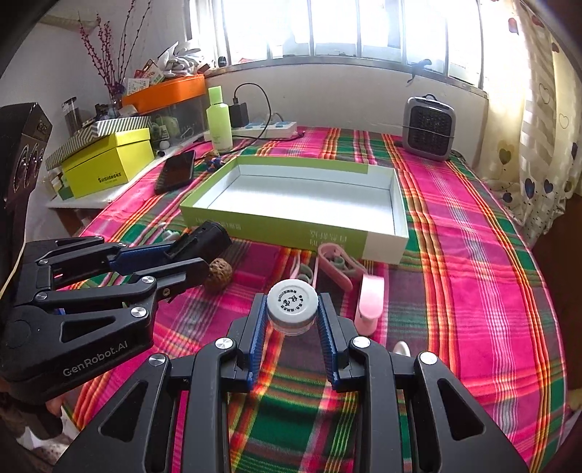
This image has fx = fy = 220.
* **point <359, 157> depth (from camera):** 384 mm.
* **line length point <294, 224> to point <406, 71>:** 630 mm.
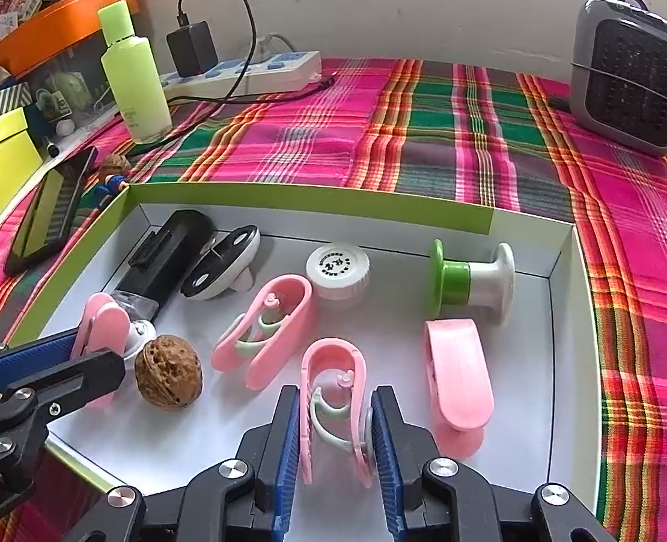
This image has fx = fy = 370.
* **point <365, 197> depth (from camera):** 159 mm.
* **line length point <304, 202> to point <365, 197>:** 30 mm.
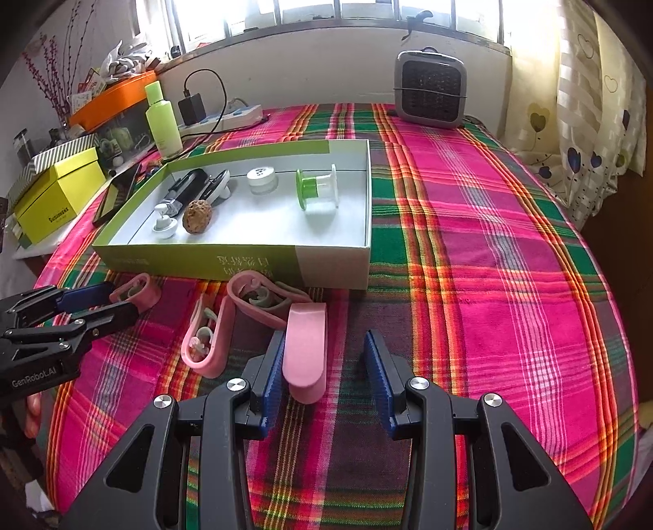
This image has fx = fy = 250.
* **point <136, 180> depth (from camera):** 309 mm.
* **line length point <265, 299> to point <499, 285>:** 148 mm.
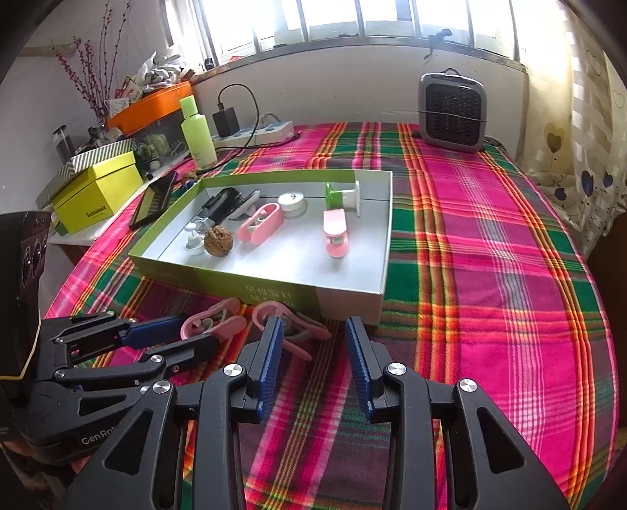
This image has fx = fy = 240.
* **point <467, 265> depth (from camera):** 165 mm.
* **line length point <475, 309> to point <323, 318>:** 109 mm.
